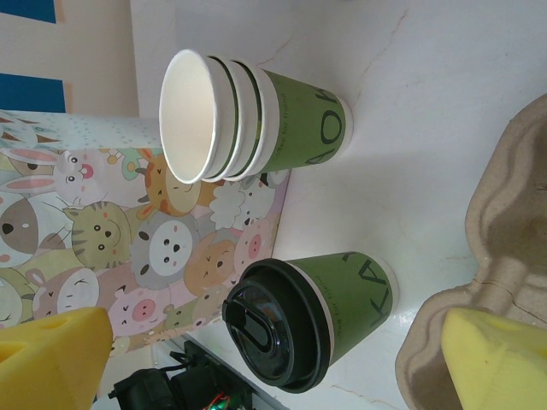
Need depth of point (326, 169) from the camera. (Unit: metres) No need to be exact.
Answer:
0.32 metres.
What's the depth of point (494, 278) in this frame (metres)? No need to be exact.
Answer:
0.18 metres.
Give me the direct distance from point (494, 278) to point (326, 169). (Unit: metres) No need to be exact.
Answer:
0.18 metres.
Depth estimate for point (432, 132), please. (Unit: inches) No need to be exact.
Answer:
9 inches.
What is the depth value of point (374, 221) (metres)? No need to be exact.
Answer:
0.29 metres.
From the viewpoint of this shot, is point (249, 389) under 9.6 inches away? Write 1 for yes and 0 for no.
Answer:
0
